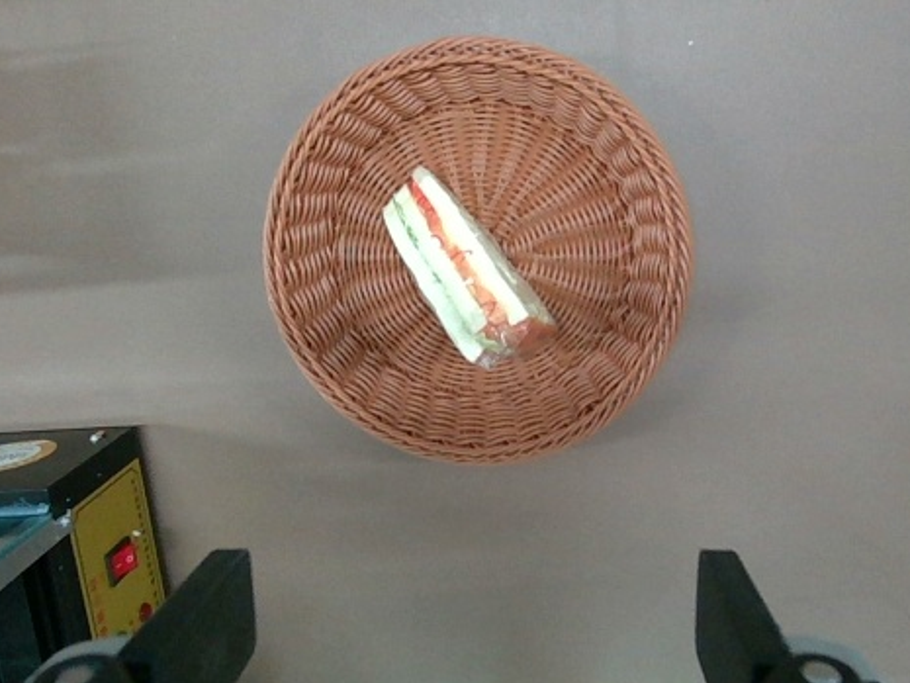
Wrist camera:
**Question:** Is a small leftward camera yaw a good way to centre the black machine at pixel (24, 507)?
Options: yes | no
**Answer:** yes

**Question:** Would panning the wrist camera slightly left bring the black machine at pixel (24, 507) nearer the image centre?
Options: no | yes
**Answer:** yes

